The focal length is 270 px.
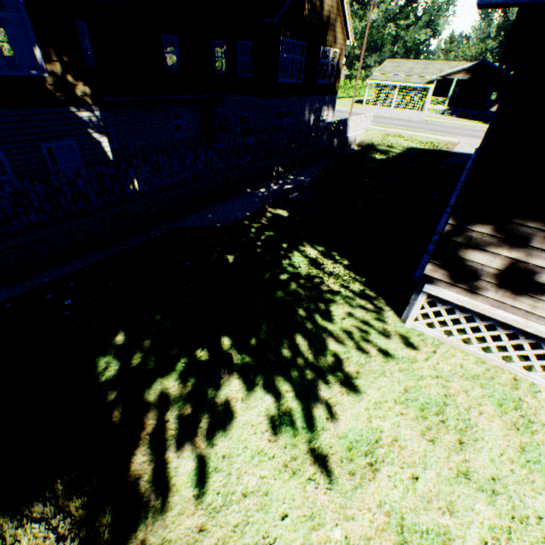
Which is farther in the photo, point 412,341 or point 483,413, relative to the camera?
point 412,341

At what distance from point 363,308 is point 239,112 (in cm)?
1658

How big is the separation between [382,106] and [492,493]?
2200 inches

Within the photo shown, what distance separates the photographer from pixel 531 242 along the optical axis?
362 centimetres

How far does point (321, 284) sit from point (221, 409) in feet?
11.1

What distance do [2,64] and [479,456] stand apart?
43.6ft

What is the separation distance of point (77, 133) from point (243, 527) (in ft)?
38.1

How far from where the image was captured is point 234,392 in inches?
158

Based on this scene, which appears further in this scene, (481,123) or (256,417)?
(481,123)

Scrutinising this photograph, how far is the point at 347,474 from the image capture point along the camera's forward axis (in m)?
3.28

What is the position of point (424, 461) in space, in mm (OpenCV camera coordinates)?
(1920, 2393, 3441)

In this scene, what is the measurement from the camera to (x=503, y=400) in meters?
4.18

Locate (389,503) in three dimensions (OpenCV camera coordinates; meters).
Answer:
(1.32, 2.61, 3.08)

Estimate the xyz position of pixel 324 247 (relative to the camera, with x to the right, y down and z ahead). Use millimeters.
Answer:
(1431, -698, 7570)

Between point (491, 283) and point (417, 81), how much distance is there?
5137 cm

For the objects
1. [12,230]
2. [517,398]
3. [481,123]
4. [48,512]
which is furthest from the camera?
[481,123]

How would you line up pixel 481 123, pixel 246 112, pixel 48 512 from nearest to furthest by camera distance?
pixel 48 512, pixel 246 112, pixel 481 123

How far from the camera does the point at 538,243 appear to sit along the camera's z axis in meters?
3.59

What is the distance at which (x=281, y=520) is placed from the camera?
291 centimetres

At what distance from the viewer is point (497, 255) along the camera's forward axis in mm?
3908

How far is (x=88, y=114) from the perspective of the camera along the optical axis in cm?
927

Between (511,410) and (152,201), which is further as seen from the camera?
(152,201)

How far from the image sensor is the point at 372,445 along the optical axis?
3557 millimetres
